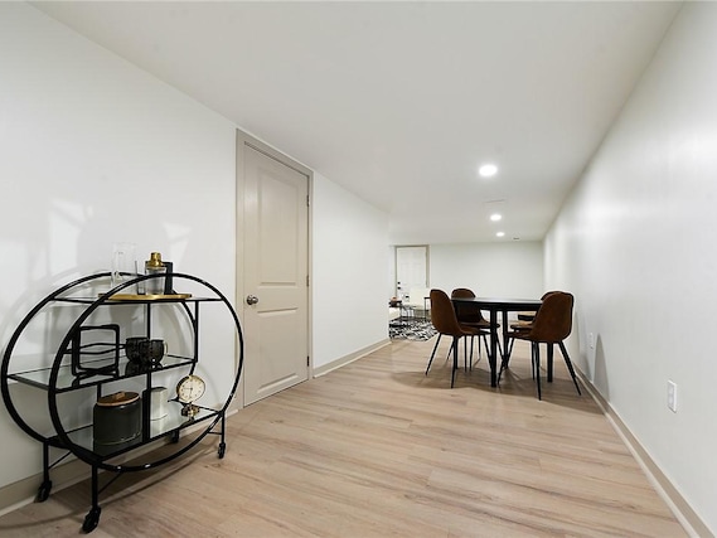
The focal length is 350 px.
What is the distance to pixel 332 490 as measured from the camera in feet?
5.38

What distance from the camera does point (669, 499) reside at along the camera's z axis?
4.80ft

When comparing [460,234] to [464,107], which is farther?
[460,234]

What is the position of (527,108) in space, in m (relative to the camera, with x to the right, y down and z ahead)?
(1.17, -1.10, 2.34)

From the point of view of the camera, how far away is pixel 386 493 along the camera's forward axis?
1610mm

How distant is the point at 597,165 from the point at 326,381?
3.21 metres

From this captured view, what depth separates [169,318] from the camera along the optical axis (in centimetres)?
215

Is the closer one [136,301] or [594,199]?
[136,301]

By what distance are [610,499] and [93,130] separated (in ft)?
9.94

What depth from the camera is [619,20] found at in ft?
4.95

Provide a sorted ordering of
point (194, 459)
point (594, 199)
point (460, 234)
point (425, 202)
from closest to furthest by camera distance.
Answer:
point (194, 459), point (594, 199), point (425, 202), point (460, 234)

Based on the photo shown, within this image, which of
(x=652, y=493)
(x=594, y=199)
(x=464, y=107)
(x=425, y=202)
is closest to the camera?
(x=652, y=493)

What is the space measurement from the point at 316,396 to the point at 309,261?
4.36 feet

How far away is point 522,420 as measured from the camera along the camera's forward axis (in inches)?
96.5

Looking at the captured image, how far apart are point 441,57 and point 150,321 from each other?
217 centimetres

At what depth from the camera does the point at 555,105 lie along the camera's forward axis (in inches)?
89.9

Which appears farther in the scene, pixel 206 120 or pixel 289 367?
pixel 289 367

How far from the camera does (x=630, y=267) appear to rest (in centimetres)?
204

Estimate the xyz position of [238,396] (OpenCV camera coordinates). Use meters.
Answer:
(-0.91, 0.97, 2.67)

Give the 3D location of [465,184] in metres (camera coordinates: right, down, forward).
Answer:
(1.31, -1.02, 4.14)

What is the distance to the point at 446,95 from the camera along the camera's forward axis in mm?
2184

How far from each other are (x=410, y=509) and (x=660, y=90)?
2326 mm

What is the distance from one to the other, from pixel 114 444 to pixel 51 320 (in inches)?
24.7
